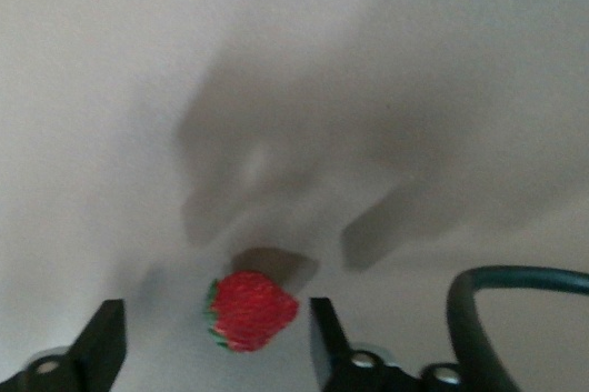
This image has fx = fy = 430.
**Question:** Which direction, left or right, aligns the end effector with the small red strawberry at pixel (248, 309)?
**Answer:** Right

